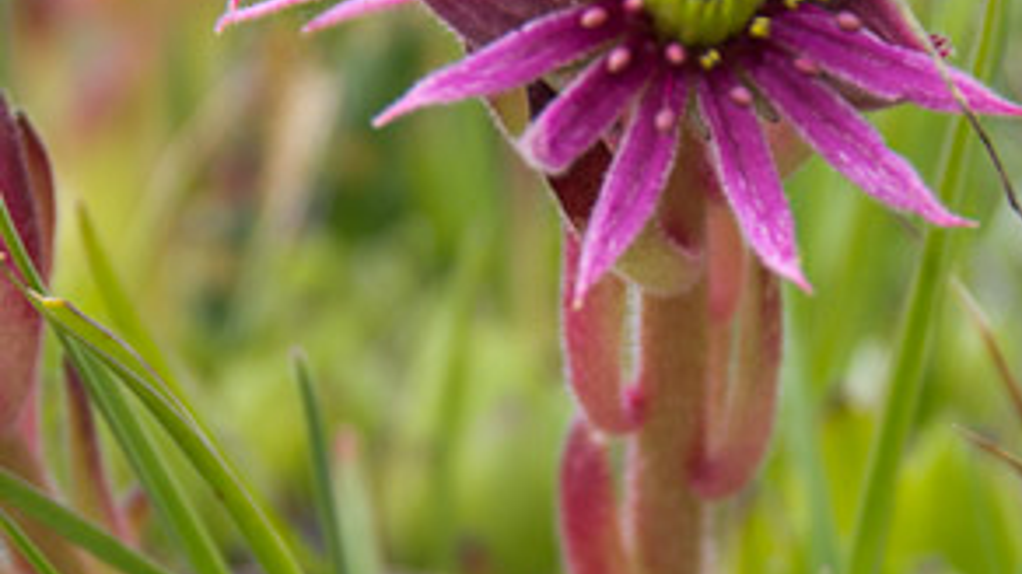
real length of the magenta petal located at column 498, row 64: 1 cm.
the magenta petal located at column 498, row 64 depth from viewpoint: 14 cm.
